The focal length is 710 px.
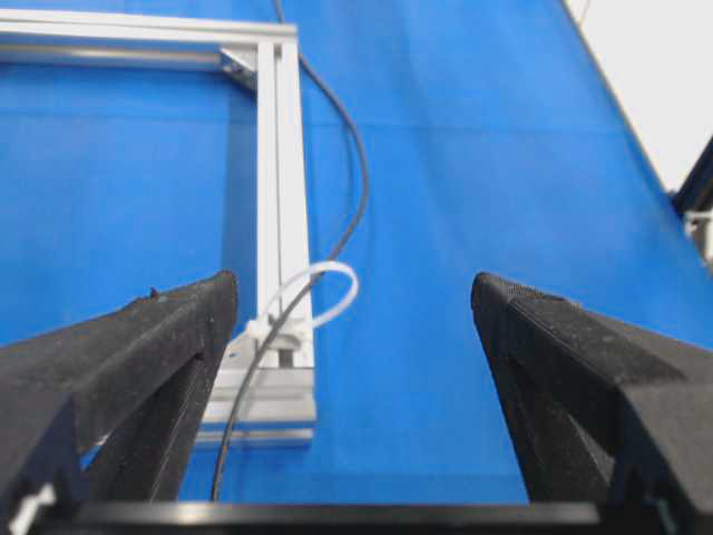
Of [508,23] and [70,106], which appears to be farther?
[508,23]

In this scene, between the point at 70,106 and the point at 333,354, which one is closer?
the point at 333,354

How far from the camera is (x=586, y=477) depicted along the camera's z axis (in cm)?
11.4

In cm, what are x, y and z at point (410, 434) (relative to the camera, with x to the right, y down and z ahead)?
(3.4, 8.8, 36.6)

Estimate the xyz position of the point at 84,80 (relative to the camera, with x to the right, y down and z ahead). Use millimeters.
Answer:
(-192, -135, 523)

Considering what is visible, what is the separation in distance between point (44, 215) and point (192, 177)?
0.095 meters

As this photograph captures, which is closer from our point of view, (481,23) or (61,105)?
(61,105)

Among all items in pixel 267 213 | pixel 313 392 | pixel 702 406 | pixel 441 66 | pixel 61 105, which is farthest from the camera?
pixel 441 66

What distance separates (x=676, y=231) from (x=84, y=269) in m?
0.393

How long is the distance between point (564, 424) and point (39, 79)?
1.645 ft

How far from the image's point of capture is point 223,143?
495mm

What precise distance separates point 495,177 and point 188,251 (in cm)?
22.6

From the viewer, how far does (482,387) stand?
0.393 meters

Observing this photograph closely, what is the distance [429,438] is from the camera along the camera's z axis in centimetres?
36.5

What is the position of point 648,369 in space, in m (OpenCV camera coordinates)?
(0.038, 0.013, 0.088)

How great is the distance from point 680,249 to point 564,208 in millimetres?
82

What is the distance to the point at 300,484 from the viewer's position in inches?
13.31

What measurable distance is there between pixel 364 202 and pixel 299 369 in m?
0.151

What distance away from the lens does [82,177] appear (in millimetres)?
456

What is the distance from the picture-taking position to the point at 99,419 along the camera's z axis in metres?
0.086

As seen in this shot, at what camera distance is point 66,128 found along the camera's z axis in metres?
0.485

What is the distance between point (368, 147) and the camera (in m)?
0.514

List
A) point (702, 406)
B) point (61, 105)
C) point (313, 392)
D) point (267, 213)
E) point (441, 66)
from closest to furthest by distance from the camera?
point (702, 406) → point (313, 392) → point (267, 213) → point (61, 105) → point (441, 66)
